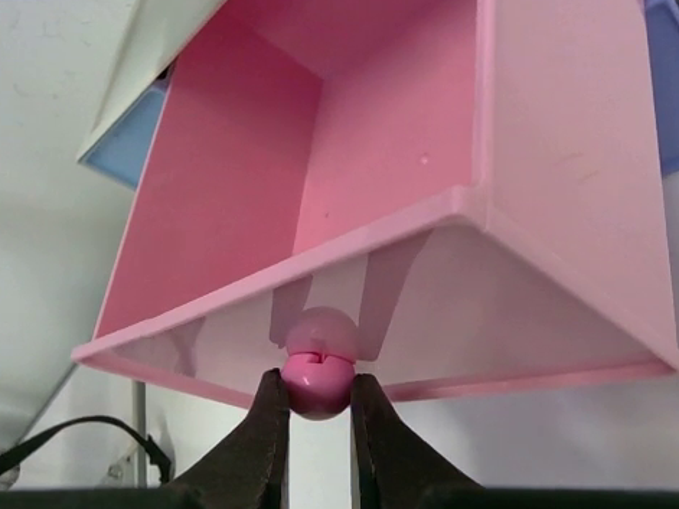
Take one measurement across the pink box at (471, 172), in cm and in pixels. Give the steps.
Real size ≈ 15.0 cm
Opposite edges: (141, 182), (657, 167)
Size in the image = √((657 - 141)² + (182 - 167)²) = 516 px
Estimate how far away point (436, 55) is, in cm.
20.0
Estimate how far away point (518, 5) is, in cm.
9.8
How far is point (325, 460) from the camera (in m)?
0.30
